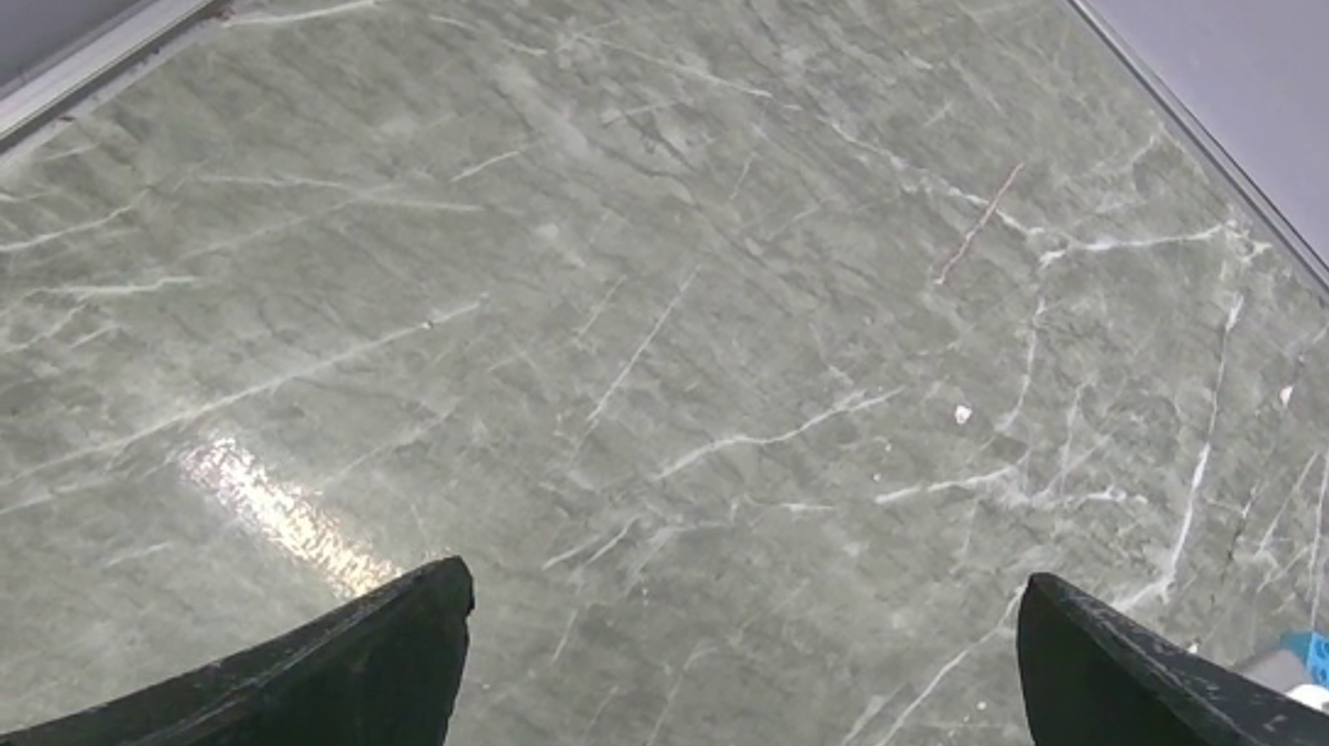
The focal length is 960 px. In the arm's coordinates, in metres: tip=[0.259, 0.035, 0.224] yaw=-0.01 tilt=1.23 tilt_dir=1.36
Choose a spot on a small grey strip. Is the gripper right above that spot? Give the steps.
Small grey strip: pixel (133, 35)
Where the gripper would land: (470, 683)
Gap right in the image ~ -0.137 m
Gap up in the image ~ 0.215 m
Image right, in the arm's axes = (cos(yaw), sin(yaw)) = (cos(-0.01), sin(-0.01)) = (1.000, -0.010)
Image up, in the arm's axes = (-sin(yaw), cos(yaw)) = (0.010, 1.000)
Move = gap right * image right + gap up * image up = -0.137 * (1.000, -0.010) + 0.215 * (0.010, 1.000) = (-0.135, 0.216) m
New position = tip + move = (0.259, 0.035) + (-0.135, 0.216) = (0.124, 0.251) m
Length of the move = sqrt((-0.135)**2 + 0.216**2) = 0.255 m
Lined up (within 0.02 m)? 0.255 >= 0.02, so no
